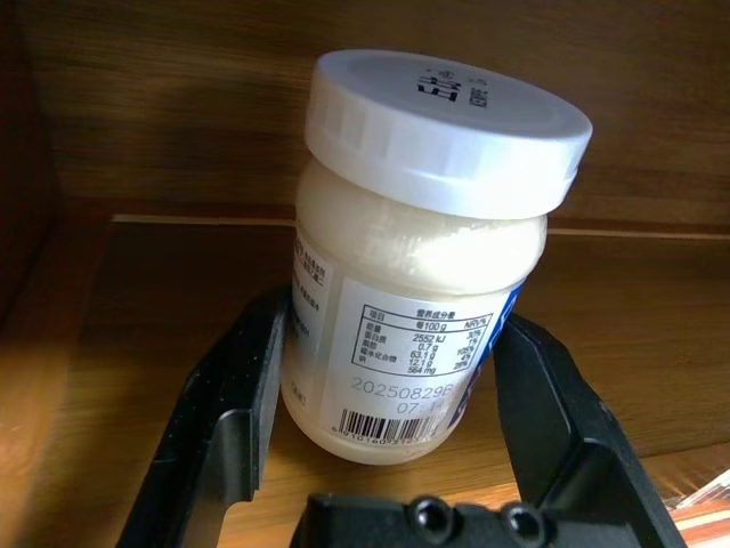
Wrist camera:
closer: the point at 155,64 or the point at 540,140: the point at 540,140
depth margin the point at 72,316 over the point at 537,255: 2.3 inches
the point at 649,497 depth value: 2.6 inches
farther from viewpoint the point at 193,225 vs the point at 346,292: the point at 193,225
